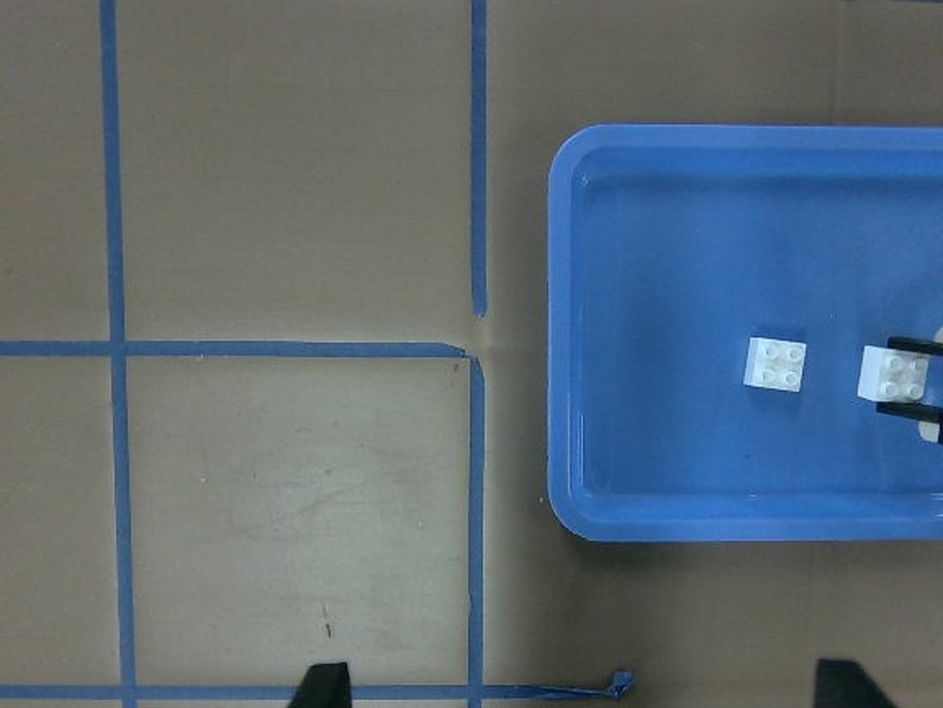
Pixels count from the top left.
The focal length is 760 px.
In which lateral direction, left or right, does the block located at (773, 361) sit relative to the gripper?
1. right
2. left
1. right
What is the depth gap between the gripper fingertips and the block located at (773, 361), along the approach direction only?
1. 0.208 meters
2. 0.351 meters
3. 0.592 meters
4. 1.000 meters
2. 0.351 meters
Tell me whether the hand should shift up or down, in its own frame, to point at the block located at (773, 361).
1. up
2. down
1. up
